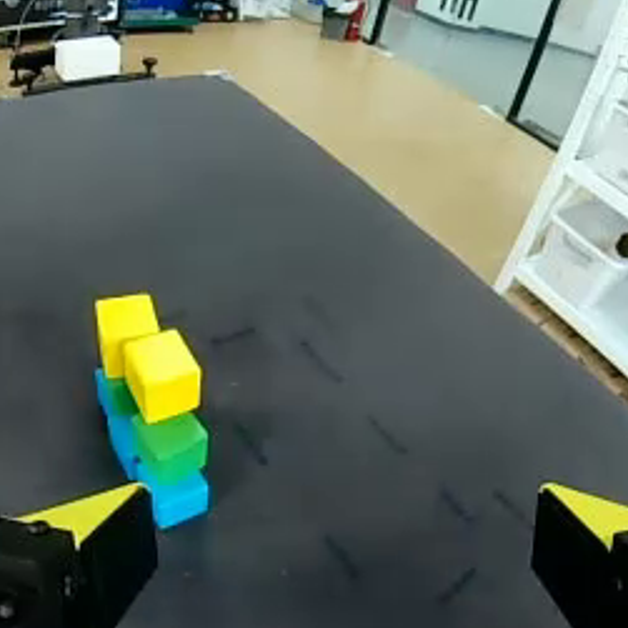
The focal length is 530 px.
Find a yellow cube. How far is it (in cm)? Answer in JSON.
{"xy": [161, 369], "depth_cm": 23.6}
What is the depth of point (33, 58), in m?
2.136
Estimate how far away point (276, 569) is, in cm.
26.3
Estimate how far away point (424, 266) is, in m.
0.516
